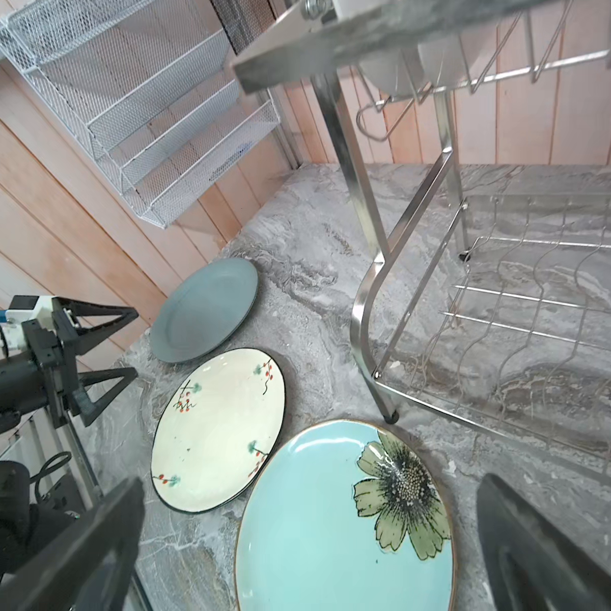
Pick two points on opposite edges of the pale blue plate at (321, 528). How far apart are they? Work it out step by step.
Physical span ≈ 19.8 cm
Edge pixels: (243, 515), (449, 515)
Span in the image = 449 − 243 = 206 px
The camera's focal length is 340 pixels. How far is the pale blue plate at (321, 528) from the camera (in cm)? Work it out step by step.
Depth = focal length × physical span / span in the image = 340 × 19.8 / 206 = 32.7 cm
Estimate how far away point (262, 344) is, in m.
0.52
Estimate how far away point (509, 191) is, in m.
0.51
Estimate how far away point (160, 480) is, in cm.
42.1
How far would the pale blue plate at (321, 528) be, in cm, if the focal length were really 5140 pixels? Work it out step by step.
Depth = focal length × physical span / span in the image = 5140 × 19.8 / 206 = 494.0 cm
